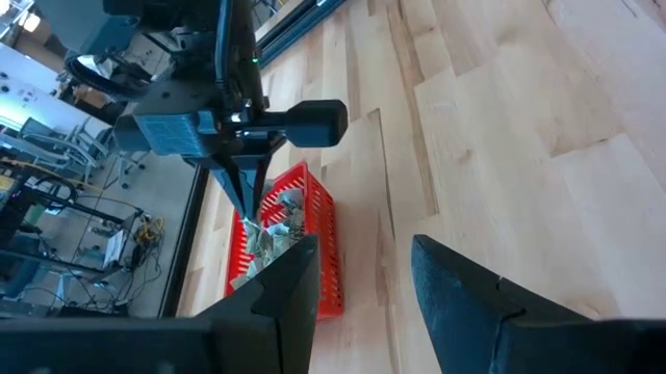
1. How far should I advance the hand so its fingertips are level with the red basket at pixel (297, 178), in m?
0.232 metres forward.
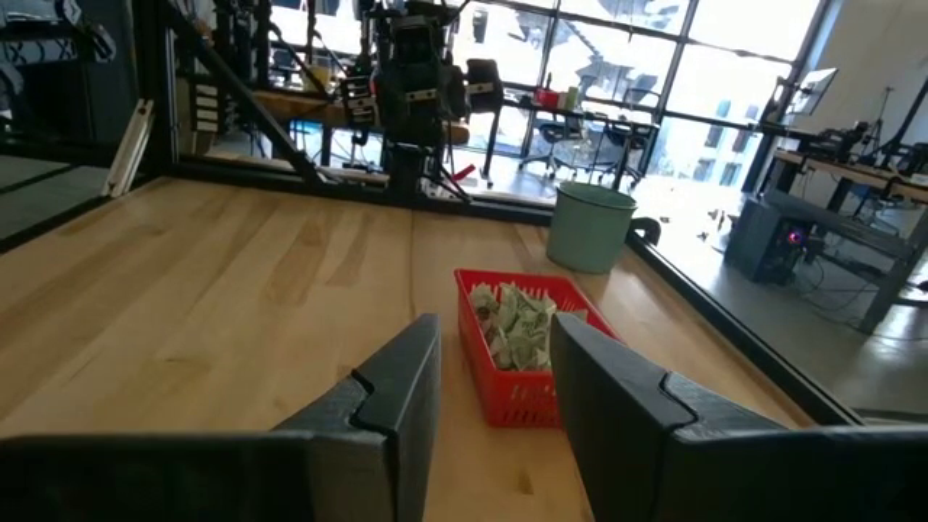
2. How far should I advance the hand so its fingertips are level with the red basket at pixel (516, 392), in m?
0.162 metres forward.
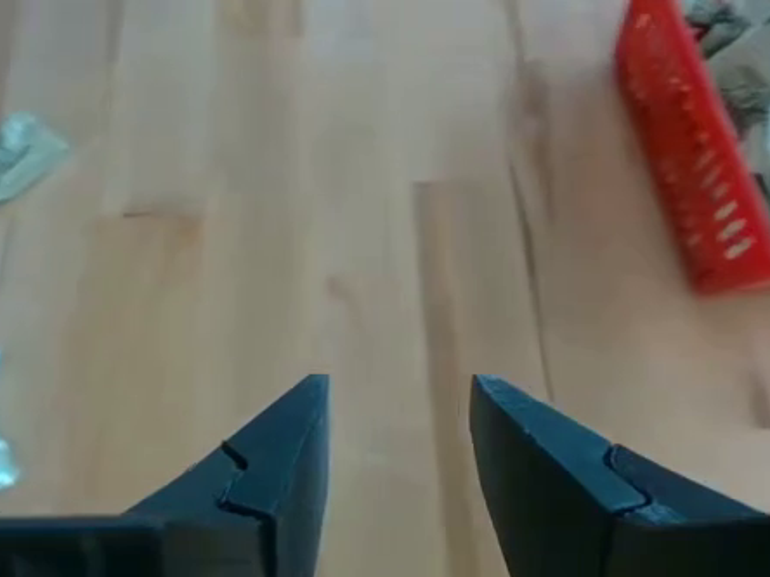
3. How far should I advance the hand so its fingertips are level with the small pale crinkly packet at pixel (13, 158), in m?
0.142 metres forward.
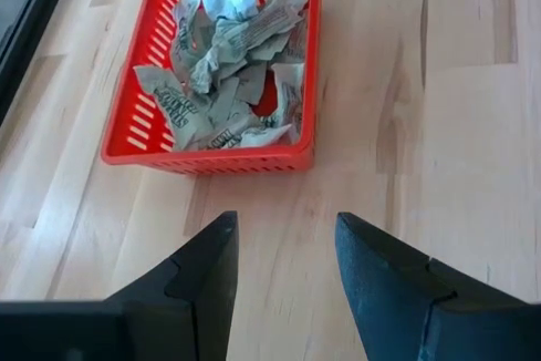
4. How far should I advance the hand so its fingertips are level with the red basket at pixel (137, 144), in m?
0.101 metres forward.
